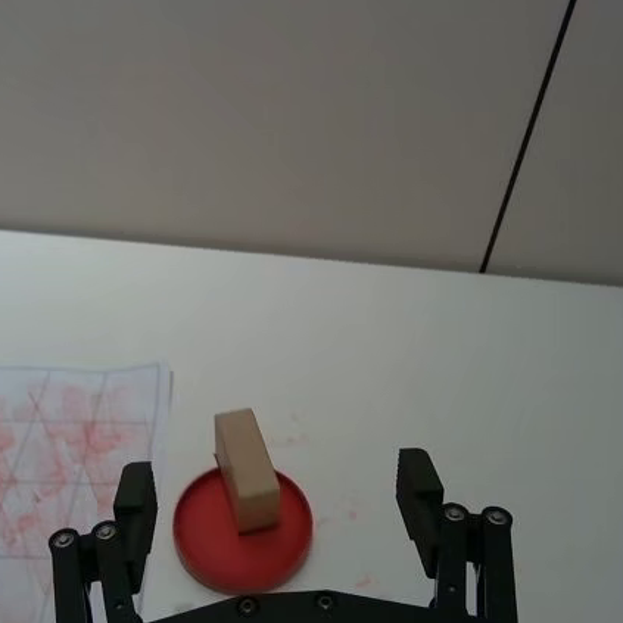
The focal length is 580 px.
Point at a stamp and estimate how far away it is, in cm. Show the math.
Location: (245, 473)
Edge pixels: (228, 412), (266, 528)
Apparent size = sqrt((266 - 228)^2 + (528 - 412)^2) = 122 px
True size: about 5.4 cm
Distance = focal length * true size / apparent size = 580 * 5.4 / 122 = 25.7 cm
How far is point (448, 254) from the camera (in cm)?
43.2
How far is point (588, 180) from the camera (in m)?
0.386
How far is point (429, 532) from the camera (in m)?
0.149
